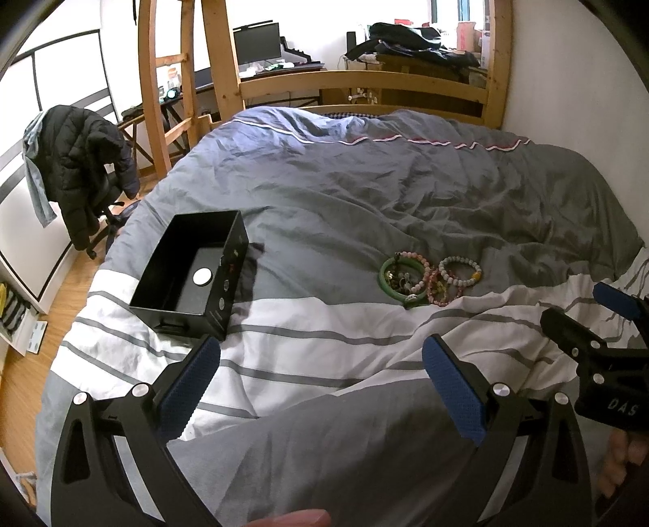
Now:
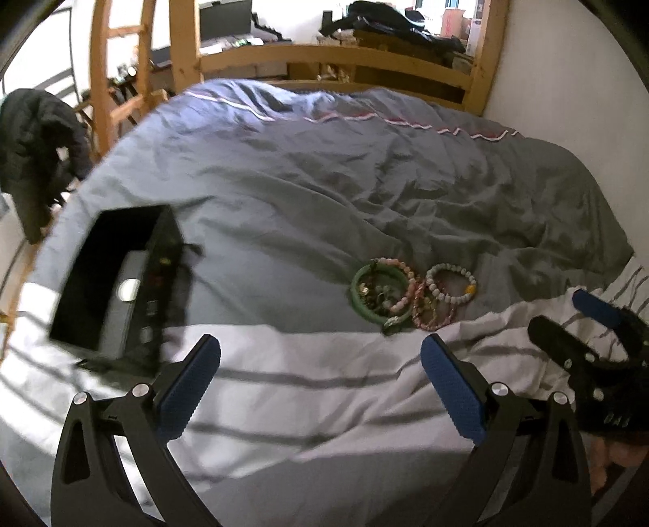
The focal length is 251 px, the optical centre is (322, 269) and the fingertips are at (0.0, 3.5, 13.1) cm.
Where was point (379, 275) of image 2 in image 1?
[401, 265]
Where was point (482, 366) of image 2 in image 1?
[480, 330]
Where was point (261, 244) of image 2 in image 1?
[310, 243]
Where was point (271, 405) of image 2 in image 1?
[318, 355]
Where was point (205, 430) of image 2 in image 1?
[262, 376]
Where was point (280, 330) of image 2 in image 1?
[326, 303]
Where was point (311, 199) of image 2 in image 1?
[348, 209]
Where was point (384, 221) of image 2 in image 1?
[405, 225]
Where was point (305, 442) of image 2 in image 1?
[340, 383]
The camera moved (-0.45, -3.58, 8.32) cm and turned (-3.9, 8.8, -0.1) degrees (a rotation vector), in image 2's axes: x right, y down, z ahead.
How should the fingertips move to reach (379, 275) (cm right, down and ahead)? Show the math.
In image 1: (401, 265)
Lens distortion: small
Without the rotation = (401, 265) rotated by (3.9, -8.8, 0.1) degrees = (360, 248)
Disparity in y = 248 - 275 = -27 px
Pixels from centre = 248 - 269 = -21 px
Depth = (focal length × move down - pixels from centre × move ahead) / disparity = (251 × (-3.58) - (-21) × 8.32) / (-27) = (-898.58 - (-174.72)) / (-27) = -723.86 / (-27) = 26.8 cm
Right of the camera = (x - centre x) × depth / focal length = (379 - 322) × 26.8 / 251 = 6.1 cm
Down from the camera = (y - centre y) × depth / focal length = (275 - 269) × 26.8 / 251 = 0.6 cm
Offset = (right, down, depth) - fingertips = (6.1, 0.6, 26.8) - (0.0, 3.5, 13.1) = (6.1, -2.9, 13.7) cm
Between the fingers? no
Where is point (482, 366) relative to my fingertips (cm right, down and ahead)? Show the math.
In image 1: (480, 330)
Lens distortion: too large to triangulate
Estimated depth ≈ 17.6 cm
Right of the camera ≈ 14.2 cm
Down from the camera ≈ 8.6 cm
Offset = (right, down, depth) - fingertips = (14.2, 8.6, 17.6) - (0.0, 3.5, 13.1) = (14.2, 5.1, 4.5) cm
Between the fingers? no
